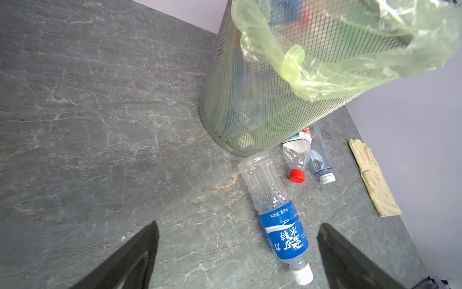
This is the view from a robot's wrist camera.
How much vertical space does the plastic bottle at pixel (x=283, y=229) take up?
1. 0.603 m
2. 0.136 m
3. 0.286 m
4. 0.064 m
4
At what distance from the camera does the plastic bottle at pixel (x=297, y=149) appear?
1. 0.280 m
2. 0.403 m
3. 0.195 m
2
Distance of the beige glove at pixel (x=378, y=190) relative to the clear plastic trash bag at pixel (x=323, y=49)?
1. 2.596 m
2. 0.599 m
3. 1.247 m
2
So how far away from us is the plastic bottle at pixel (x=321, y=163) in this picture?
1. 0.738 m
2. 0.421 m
2
